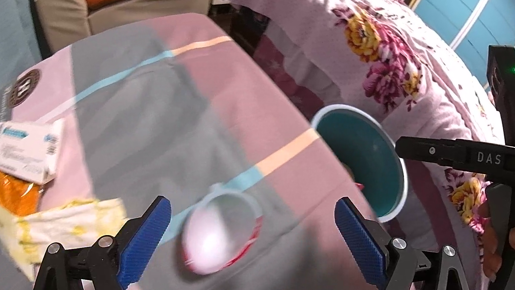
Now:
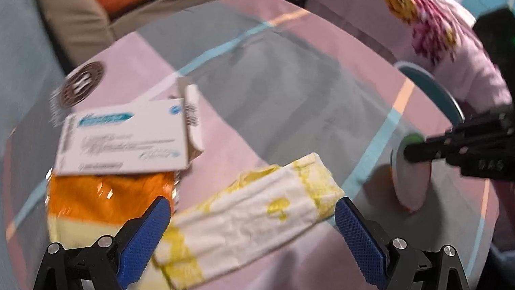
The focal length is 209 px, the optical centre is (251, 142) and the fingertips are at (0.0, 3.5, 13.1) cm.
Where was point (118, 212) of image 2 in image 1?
[11, 200]
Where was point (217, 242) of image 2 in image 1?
[46, 239]
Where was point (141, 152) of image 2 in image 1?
[25, 164]
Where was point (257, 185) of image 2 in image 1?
[69, 211]
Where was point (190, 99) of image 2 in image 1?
[54, 132]
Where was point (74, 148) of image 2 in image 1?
out of view
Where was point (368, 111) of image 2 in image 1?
[212, 167]
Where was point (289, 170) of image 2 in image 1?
[91, 208]
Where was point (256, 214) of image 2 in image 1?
[66, 231]
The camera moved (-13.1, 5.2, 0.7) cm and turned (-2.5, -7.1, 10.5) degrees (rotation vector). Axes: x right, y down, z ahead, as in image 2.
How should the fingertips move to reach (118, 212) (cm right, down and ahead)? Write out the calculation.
Match in image 1: (11, 200)
Lens distortion: too large to triangulate
Estimated depth ≈ 12.1 cm
Right of the camera ≈ -9.5 cm
Down from the camera ≈ 5.0 cm
Offset = (right, down, depth) - fingertips = (-9.5, 5.0, 12.1) - (0.0, 3.5, 13.1) = (-9.5, 1.5, -1.0) cm
Would the fingertips close on that exact spot? no
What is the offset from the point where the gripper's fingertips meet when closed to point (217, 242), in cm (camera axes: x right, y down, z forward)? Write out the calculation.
Match in image 1: (46, 239)
Lens distortion: too large to triangulate
Estimated depth ≈ 11.8 cm
Right of the camera ≈ -2.1 cm
Down from the camera ≈ 6.2 cm
Offset = (right, down, depth) - fingertips = (-2.1, 6.2, 11.8) - (0.0, 3.5, 13.1) = (-2.1, 2.7, -1.3) cm
Would the fingertips close on that exact spot? no
